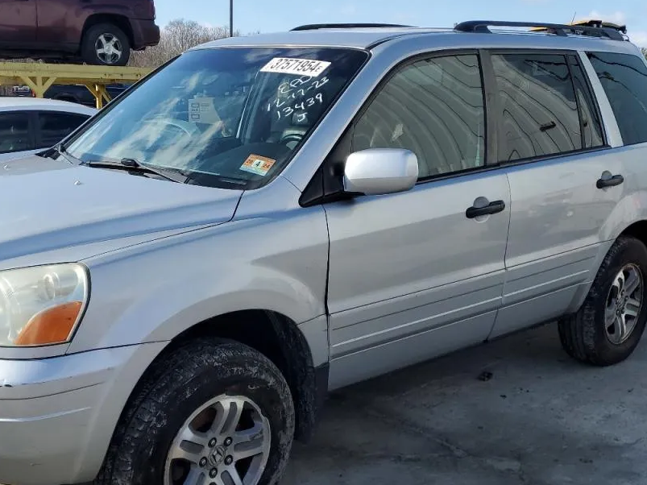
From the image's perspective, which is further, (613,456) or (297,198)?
(613,456)

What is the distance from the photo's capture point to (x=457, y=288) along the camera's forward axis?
12.1 feet

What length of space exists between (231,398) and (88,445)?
56 cm

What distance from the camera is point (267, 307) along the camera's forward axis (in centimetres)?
291

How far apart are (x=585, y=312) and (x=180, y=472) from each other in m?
2.78

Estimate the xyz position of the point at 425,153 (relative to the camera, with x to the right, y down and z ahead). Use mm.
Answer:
(440, -388, 3590)

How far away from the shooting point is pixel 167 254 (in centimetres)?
262

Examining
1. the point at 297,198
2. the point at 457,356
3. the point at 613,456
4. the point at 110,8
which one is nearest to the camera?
the point at 297,198

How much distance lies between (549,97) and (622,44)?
1111mm

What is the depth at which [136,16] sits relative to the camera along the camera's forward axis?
495 inches

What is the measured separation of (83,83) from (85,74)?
652 mm

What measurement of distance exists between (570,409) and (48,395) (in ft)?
9.70

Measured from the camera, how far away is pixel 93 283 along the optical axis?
7.97 ft

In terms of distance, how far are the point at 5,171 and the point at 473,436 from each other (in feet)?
8.29

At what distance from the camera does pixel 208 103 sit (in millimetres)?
3613

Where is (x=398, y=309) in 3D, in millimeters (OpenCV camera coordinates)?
(315, 286, 3449)

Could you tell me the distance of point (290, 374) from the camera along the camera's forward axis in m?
3.20

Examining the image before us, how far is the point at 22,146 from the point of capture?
8404 millimetres

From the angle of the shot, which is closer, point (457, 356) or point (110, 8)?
point (457, 356)

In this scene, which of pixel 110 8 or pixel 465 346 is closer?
pixel 465 346

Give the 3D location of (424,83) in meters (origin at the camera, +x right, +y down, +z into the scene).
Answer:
(0.44, -0.71, 3.66)

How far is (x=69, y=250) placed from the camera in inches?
98.1

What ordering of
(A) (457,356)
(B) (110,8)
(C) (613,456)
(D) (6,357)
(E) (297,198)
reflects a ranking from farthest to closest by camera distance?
1. (B) (110,8)
2. (A) (457,356)
3. (C) (613,456)
4. (E) (297,198)
5. (D) (6,357)
